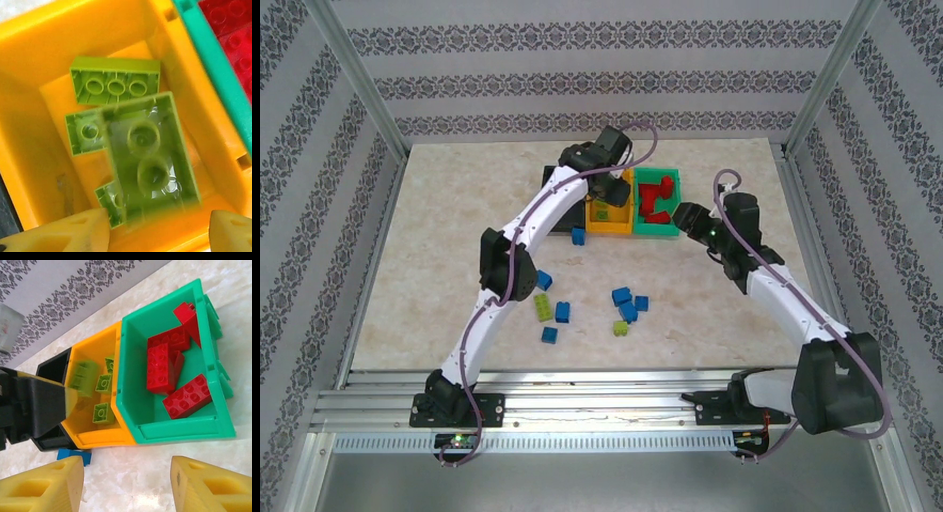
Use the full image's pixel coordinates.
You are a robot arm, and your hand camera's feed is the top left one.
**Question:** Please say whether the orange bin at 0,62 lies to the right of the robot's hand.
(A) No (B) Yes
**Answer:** A

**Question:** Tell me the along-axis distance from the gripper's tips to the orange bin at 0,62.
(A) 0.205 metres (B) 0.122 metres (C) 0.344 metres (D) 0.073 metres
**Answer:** D

